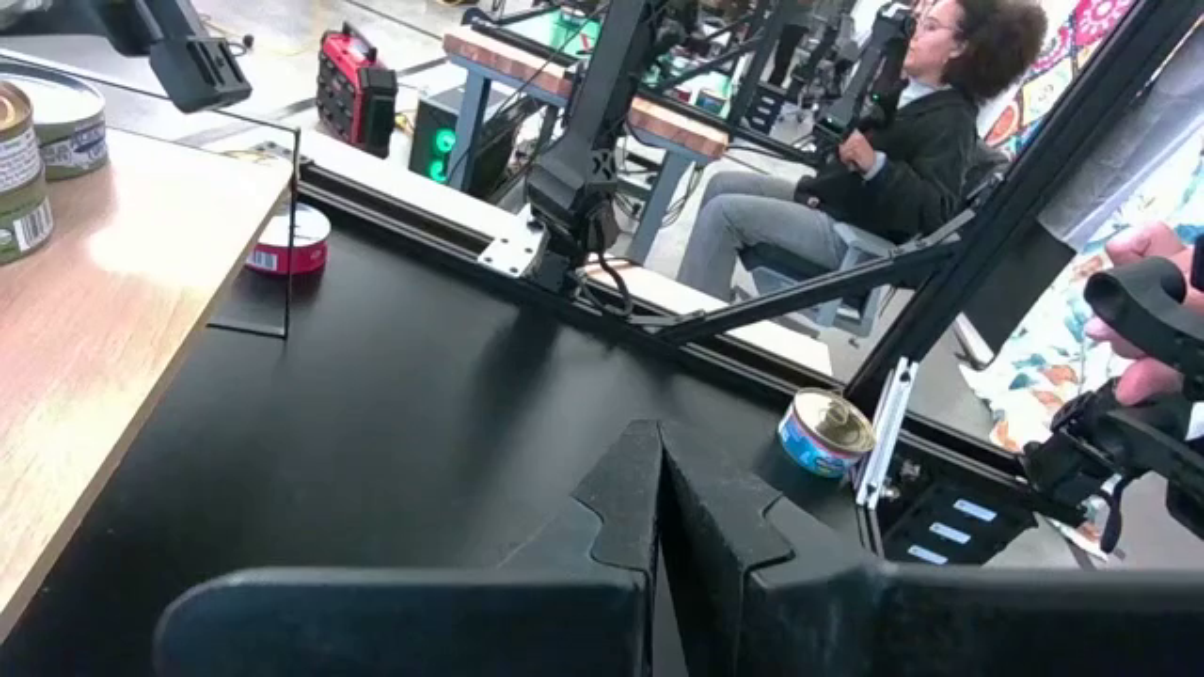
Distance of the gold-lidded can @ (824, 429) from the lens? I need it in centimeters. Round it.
59 centimeters

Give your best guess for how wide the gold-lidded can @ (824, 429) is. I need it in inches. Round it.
3 inches

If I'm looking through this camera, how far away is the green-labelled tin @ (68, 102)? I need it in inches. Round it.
14 inches

